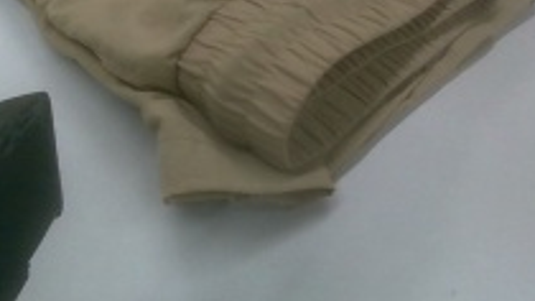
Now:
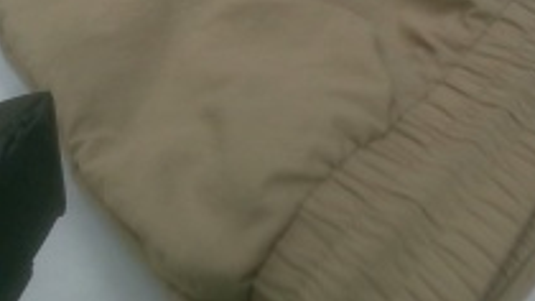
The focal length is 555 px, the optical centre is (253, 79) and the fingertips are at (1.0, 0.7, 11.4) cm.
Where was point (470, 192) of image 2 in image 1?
[349, 10]
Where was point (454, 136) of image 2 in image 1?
out of view
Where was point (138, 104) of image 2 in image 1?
out of view
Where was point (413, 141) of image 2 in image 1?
out of view
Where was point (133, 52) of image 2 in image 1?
out of view
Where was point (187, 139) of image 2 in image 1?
out of view
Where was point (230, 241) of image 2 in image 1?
[161, 37]
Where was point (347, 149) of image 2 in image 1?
out of view
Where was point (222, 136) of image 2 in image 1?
out of view
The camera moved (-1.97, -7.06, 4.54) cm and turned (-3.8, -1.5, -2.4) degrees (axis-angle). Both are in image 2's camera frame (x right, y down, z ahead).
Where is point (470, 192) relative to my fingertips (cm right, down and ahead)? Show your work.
Match in image 1: (349, 10)
Lens distortion: small
With the camera's turn undone = (349, 10) rotated by (3.8, 1.5, 2.4) degrees = (369, -24)
Disparity in y = -24 - 192 = -216 px
Pixels from centre = -24 - 79 = -103 px
Depth = (focal length × move down - pixels from centre × move ahead) / disparity = (555 × (-7.06) - (-103) × 4.54) / (-216) = (-3918.3 - (-467.62)) / (-216) = -3450.68 / (-216) = 16.0 cm
Right of the camera = (x - centre x) × depth / focal length = (470 - 253) × 16.0 / 555 = 6.3 cm
Down from the camera = (y - centre y) × depth / focal length = (192 - 79) × 16.0 / 555 = 3.3 cm
From the fingertips = (right, down, depth) - fingertips = (6.3, 3.3, 16.0) - (1.0, 0.7, 11.4) = (5.3, 2.6, 4.6) cm
If I closed now, would that point be between the fingertips? no
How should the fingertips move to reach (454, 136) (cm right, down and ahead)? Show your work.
Match in image 1: out of view, so can't triangulate
Depth ≈ 18.0 cm
Right of the camera = (x - centre x) × depth / focal length = (454 - 253) × 18.0 / 555 = 6.5 cm
Down from the camera = (y - centre y) × depth / focal length = (136 - 79) × 18.0 / 555 = 1.8 cm
From the fingertips = (right, down, depth) - fingertips = (6.5, 1.8, 18.0) - (1.0, 0.7, 11.4) = (5.5, 1.1, 6.6) cm
If I closed now, would that point be between the fingertips? no
